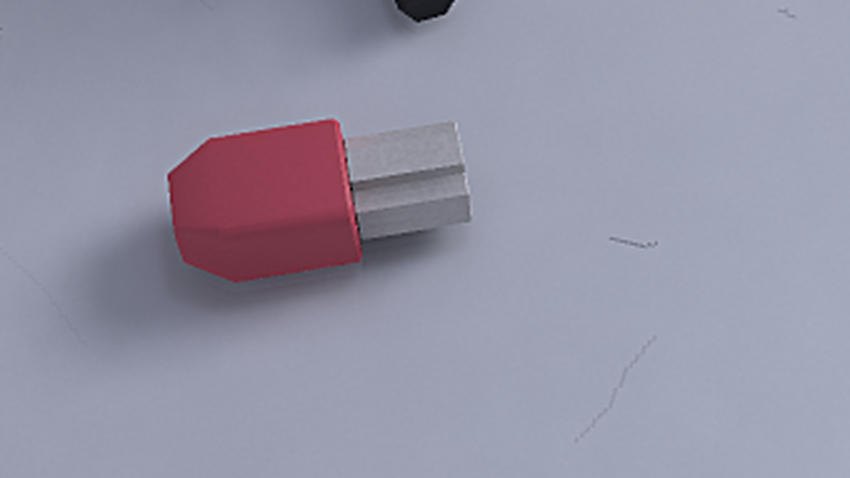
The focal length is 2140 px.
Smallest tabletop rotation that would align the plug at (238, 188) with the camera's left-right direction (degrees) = 8
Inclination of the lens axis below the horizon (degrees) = 58
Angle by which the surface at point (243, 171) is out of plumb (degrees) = 90
